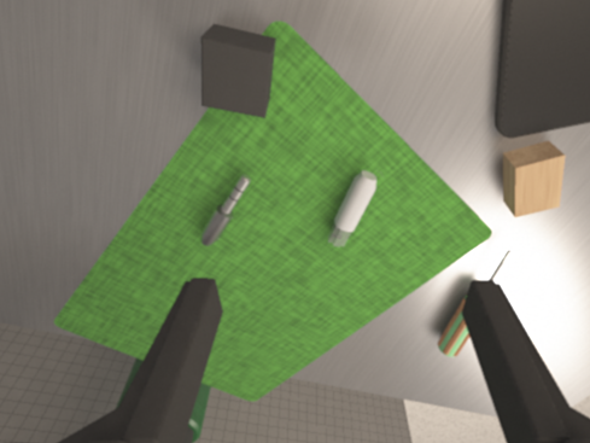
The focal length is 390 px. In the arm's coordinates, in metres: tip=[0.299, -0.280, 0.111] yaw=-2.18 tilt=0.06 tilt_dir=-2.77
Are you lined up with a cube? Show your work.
Cube: pixel (237, 70)
Spot straight below the gripper: (327, 107)
Error right in the image ≈ -0.042 m
Error up in the image ≈ 0.027 m
Image right, in the arm's axes = (cos(yaw), sin(yaw)) = (cos(-2.18), sin(-2.18)) = (-0.572, -0.820)
Image up, in the arm's axes = (-sin(yaw), cos(yaw)) = (0.820, -0.572)
Move = error right · image right + error up · image up = -0.042 · (-0.572, -0.820) + 0.027 · (0.820, -0.572) = (0.046, 0.019) m
New position = tip + move = (0.299, -0.280) + (0.046, 0.019) = (0.345, -0.261) m
Length of the move = √(0.046² + 0.019²) = 0.050 m
Lined up (within 0.02 m)? 0.050 ≥ 0.02, so no
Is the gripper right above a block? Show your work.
Block: pixel (532, 179)
Spot straight below the gripper: (327, 107)
Error right in the image ≈ 0.122 m
Error up in the image ≈ -0.035 m
Image right, in the arm's axes = (cos(yaw), sin(yaw)) = (cos(-2.18), sin(-2.18)) = (-0.572, -0.820)
Image up, in the arm's axes = (-sin(yaw), cos(yaw)) = (0.820, -0.572)
Move = error right · image right + error up · image up = 0.122 · (-0.572, -0.820) + (-0.035) · (0.820, -0.572) = (-0.098, -0.080) m
New position = tip + move = (0.299, -0.280) + (-0.098, -0.080) = (0.201, -0.360) m
Length of the move = √((-0.098)² + (-0.080)²) = 0.127 m
Lined up (within 0.02 m)? 0.127 ≥ 0.02, so no
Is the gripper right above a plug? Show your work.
Plug: pixel (352, 208)
Spot straight below the gripper: (327, 107)
Error right in the image ≈ 0.016 m
Error up in the image ≈ -0.057 m
Image right, in the arm's axes = (cos(yaw), sin(yaw)) = (cos(-2.18), sin(-2.18)) = (-0.572, -0.820)
Image up, in the arm's axes = (-sin(yaw), cos(yaw)) = (0.820, -0.572)
Move = error right · image right + error up · image up = 0.016 · (-0.572, -0.820) + (-0.057) · (0.820, -0.572) = (-0.056, 0.019) m
New position = tip + move = (0.299, -0.280) + (-0.056, 0.019) = (0.243, -0.261) m
Length of the move = √((-0.056)² + 0.019²) = 0.059 m
Lined up (within 0.02 m)? 0.059 ≥ 0.02, so no
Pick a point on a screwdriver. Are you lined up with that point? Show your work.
Screwdriver: pixel (456, 325)
Spot straight below the gripper: (327, 107)
Error right in the image ≈ 0.108 m
Error up in the image ≈ -0.174 m
Image right, in the arm's axes = (cos(yaw), sin(yaw)) = (cos(-2.18), sin(-2.18)) = (-0.572, -0.820)
Image up, in the arm's axes = (-sin(yaw), cos(yaw)) = (0.820, -0.572)
Move = error right · image right + error up · image up = 0.108 · (-0.572, -0.820) + (-0.174) · (0.820, -0.572) = (-0.204, 0.011) m
New position = tip + move = (0.299, -0.280) + (-0.204, 0.011) = (0.095, -0.269) m
Length of the move = √((-0.204)² + 0.011²) = 0.204 m
Lined up (within 0.02 m)? 0.204 ≥ 0.02, so no
